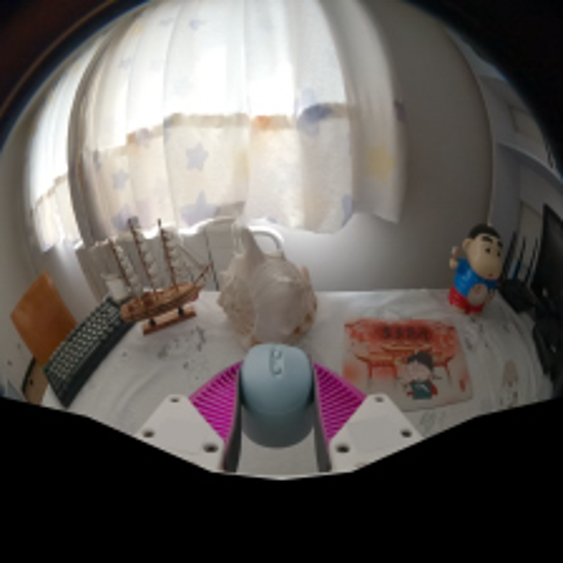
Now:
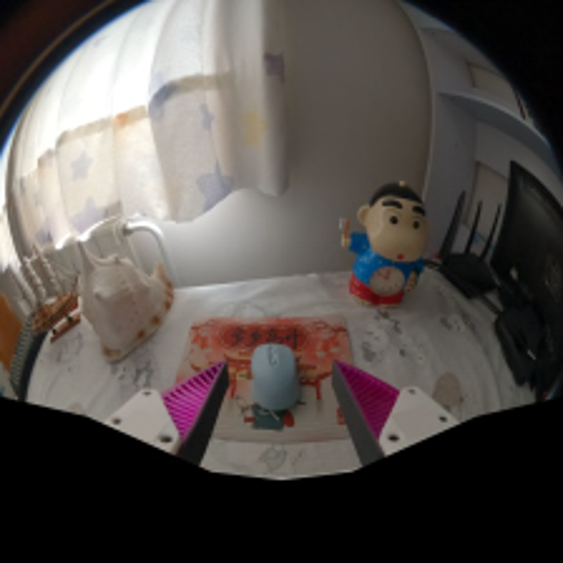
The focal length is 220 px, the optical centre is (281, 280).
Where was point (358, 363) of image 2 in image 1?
[464, 351]
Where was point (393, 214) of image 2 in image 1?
[487, 246]
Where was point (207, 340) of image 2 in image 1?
[363, 335]
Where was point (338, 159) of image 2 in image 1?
[433, 196]
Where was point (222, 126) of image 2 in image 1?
[353, 154]
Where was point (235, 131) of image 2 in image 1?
[361, 161]
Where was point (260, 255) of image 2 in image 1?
[363, 272]
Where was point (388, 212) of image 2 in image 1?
[484, 244]
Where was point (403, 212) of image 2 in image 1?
[493, 245]
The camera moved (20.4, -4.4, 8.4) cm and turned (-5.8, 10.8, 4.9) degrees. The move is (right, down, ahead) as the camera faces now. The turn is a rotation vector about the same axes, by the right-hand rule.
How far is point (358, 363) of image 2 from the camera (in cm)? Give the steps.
In image 1: (464, 351)
Lens distortion: too large to triangulate
Depth ≈ 30.1 cm
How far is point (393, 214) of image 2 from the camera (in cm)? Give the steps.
In image 1: (487, 246)
Lens distortion: too large to triangulate
Depth ≈ 27.4 cm
